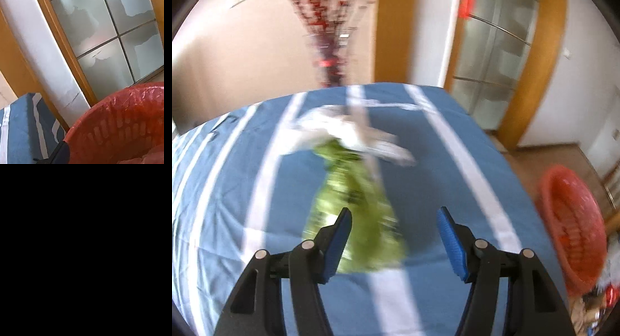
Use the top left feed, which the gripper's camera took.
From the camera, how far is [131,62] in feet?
4.95

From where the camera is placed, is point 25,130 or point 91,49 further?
point 91,49

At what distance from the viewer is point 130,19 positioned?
1371 millimetres

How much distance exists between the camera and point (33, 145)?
31.5cm

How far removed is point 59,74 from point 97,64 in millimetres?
474

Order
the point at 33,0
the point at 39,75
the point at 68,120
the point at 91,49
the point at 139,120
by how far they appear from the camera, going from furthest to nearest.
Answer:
the point at 91,49
the point at 68,120
the point at 39,75
the point at 33,0
the point at 139,120

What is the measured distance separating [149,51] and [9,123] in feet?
4.74

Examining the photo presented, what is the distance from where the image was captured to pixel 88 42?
1328 mm

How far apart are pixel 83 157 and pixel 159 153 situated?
0.540 feet

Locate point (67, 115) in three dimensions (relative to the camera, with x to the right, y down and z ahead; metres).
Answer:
(-0.101, 0.223, 1.117)

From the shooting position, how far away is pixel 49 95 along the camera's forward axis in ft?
3.40

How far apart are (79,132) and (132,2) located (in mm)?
1372

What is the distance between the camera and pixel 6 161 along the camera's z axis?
300mm

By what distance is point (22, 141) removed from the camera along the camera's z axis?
1.097 feet

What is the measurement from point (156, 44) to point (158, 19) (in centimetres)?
25.8

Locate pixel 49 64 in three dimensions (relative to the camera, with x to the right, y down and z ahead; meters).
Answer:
(-0.194, -0.105, 0.984)

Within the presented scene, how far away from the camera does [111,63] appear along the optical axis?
4.740 feet

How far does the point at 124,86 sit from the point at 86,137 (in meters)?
1.32

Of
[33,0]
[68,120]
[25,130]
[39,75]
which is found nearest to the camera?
[25,130]

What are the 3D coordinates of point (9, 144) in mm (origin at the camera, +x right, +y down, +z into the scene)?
(-177, 137, 350)

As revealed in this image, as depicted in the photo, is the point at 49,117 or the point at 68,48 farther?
the point at 68,48

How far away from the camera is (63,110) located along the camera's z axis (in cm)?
109.6

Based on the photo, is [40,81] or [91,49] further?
[91,49]
